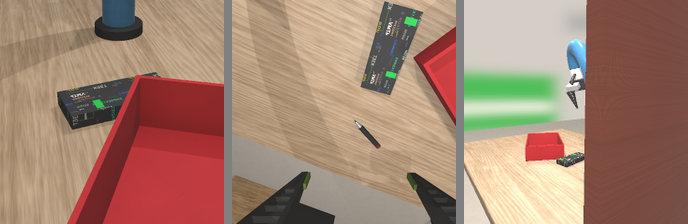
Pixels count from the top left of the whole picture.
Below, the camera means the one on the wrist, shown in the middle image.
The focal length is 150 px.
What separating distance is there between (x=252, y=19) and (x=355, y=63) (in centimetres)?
22.3

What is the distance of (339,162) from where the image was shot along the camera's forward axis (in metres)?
0.474

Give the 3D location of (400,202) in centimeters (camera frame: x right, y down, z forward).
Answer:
(60.4, 95.4, 155.1)

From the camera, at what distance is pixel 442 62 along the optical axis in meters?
0.299

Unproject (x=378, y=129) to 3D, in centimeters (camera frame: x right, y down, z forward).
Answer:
(9.0, 4.7, 39.6)

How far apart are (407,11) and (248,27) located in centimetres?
30.9

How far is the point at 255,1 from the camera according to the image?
1.023ft

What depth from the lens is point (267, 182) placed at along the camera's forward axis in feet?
5.744

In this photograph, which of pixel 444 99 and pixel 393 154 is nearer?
pixel 444 99

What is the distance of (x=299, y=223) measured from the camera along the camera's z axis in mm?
1672

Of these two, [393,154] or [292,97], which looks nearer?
[292,97]

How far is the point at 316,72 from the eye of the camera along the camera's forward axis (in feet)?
1.164

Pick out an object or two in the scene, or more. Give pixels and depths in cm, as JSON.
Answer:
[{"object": "marker", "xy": [368, 135], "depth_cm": 39.3}, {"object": "box", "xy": [390, 46], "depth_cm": 28.7}]

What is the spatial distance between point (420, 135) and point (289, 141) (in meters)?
0.372

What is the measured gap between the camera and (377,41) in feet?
0.939

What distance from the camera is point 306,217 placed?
174.6 cm

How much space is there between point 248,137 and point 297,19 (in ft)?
1.228

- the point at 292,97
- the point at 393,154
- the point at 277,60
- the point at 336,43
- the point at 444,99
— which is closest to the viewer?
the point at 444,99
